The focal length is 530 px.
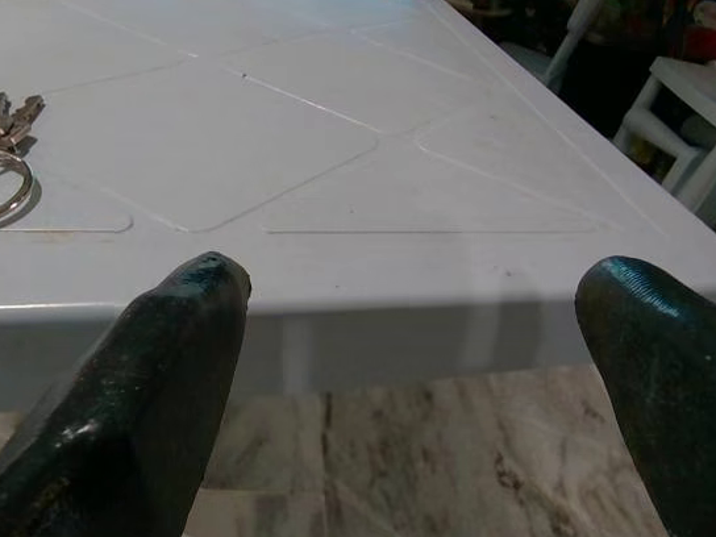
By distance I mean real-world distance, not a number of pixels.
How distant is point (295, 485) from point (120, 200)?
2.535ft

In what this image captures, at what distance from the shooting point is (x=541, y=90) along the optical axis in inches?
16.57

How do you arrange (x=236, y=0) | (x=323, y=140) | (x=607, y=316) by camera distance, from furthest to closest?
1. (x=236, y=0)
2. (x=323, y=140)
3. (x=607, y=316)

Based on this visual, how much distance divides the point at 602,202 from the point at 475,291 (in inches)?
4.92

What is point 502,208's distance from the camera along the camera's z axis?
0.259m

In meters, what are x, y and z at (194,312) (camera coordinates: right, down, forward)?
(-0.023, 0.006, 0.076)

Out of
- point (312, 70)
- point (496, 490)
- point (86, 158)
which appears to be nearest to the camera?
point (86, 158)

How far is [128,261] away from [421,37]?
0.379m

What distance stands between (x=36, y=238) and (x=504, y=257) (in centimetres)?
18.0

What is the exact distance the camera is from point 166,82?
0.305 metres

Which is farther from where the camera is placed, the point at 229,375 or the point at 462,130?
the point at 462,130

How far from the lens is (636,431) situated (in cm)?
8.2

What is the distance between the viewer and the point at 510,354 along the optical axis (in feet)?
0.711

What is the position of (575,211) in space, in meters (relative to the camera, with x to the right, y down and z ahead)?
(0.111, -0.029, 0.270)

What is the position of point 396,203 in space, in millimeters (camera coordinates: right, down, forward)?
(18, -30, 247)

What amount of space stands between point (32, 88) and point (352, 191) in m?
0.174

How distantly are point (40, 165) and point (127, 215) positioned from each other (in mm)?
49

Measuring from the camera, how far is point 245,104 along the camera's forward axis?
301 millimetres

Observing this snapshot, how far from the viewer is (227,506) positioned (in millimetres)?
848

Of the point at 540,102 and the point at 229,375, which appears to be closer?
the point at 229,375

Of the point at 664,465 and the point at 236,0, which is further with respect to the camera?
the point at 236,0

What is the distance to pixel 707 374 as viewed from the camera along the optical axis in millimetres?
67

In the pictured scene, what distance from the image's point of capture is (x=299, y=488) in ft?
2.893
